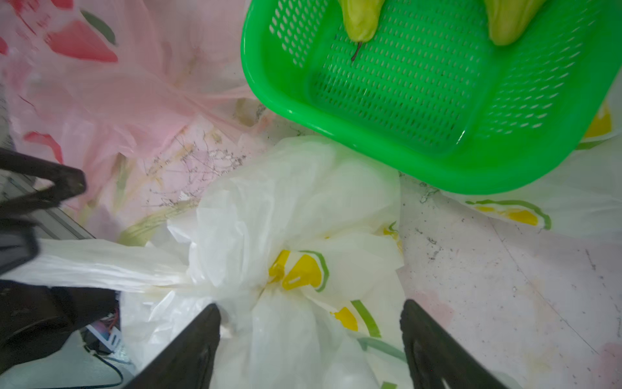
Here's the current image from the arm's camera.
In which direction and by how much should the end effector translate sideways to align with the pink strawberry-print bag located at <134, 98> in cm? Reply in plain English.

20.3 cm left to line up with the pink strawberry-print bag located at <134, 98>.

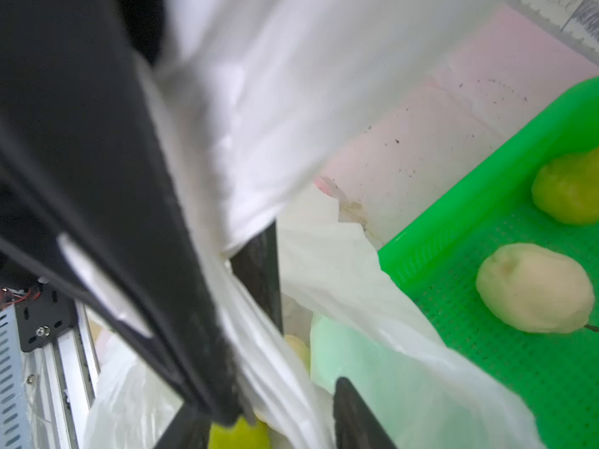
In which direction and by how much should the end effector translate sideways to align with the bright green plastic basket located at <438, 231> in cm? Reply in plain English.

14.4 cm right to line up with the bright green plastic basket located at <438, 231>.

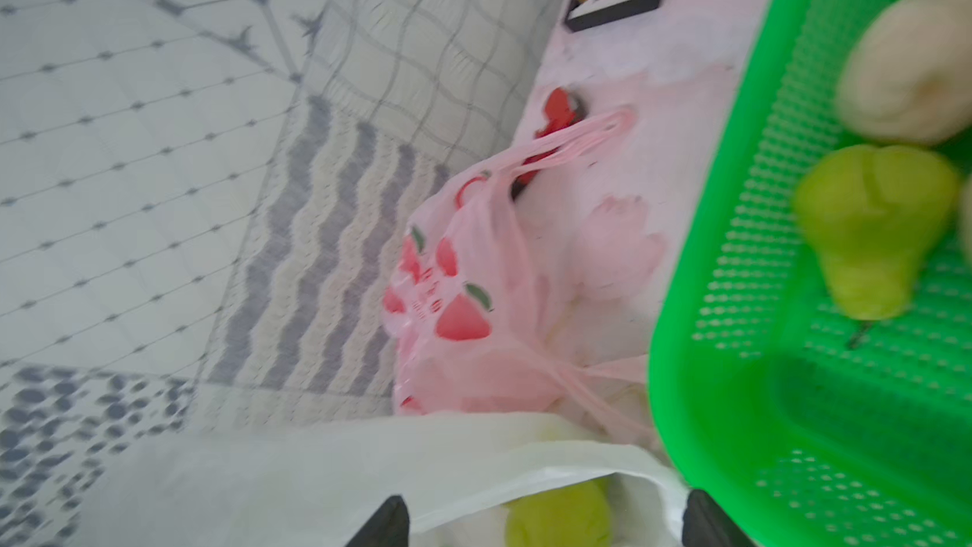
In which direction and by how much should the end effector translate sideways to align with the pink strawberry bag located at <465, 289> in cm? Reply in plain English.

7.2 cm left to line up with the pink strawberry bag located at <465, 289>.

